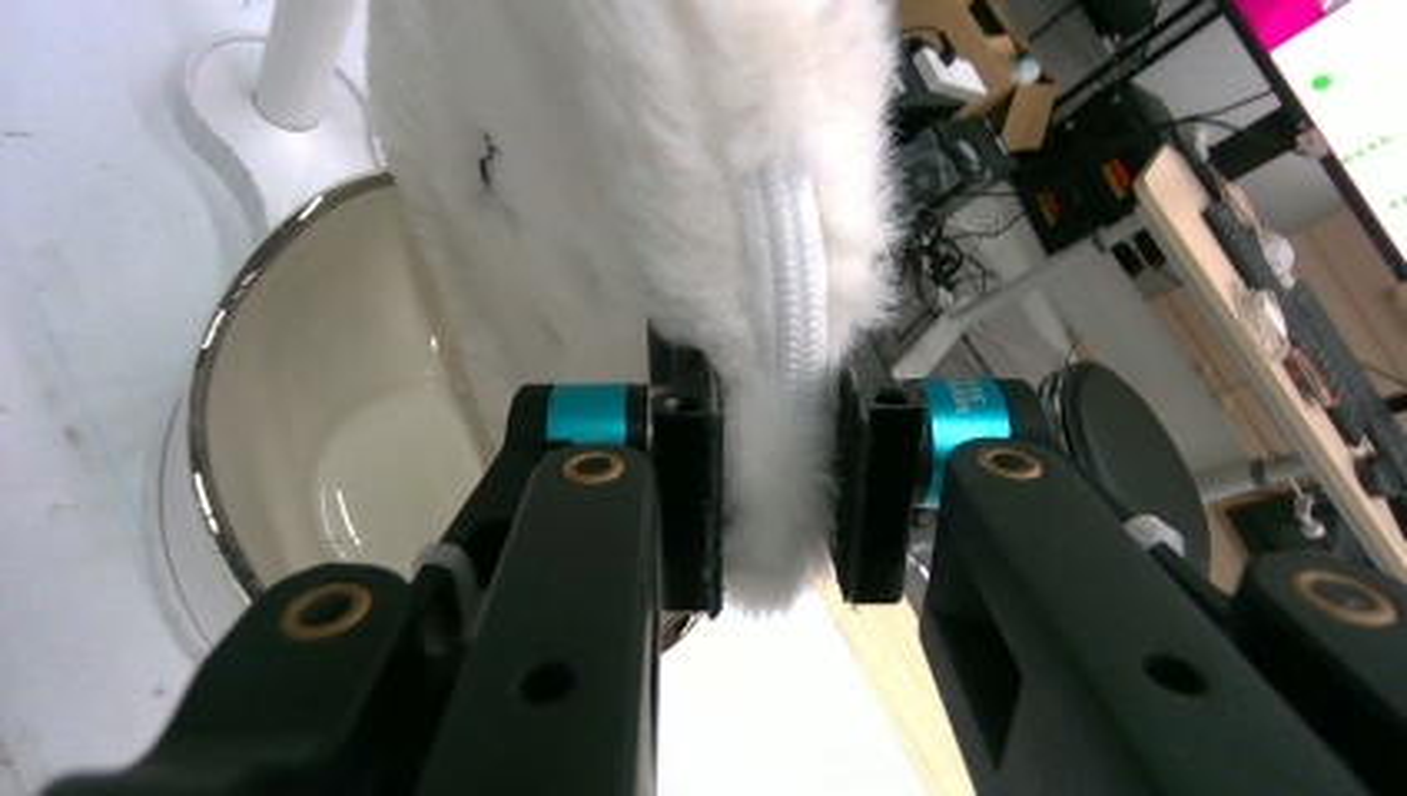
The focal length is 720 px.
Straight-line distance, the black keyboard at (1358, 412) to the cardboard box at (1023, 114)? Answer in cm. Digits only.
143.6

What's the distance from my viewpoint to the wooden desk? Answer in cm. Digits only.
104.0

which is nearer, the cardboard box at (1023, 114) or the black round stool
black round stool

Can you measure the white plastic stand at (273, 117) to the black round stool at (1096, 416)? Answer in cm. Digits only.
88.0

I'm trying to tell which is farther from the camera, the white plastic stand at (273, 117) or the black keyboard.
black keyboard

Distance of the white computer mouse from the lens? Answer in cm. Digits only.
120.2

